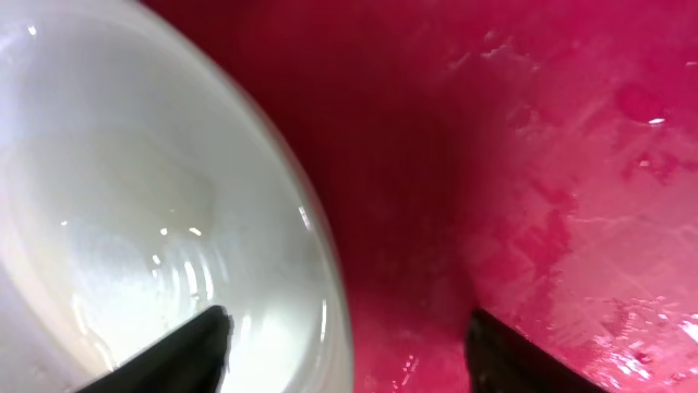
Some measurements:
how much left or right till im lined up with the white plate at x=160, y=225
5.9 cm to the left.

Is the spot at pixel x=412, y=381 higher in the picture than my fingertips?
No.

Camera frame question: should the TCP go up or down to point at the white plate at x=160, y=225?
Up.

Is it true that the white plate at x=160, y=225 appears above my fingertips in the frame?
Yes.

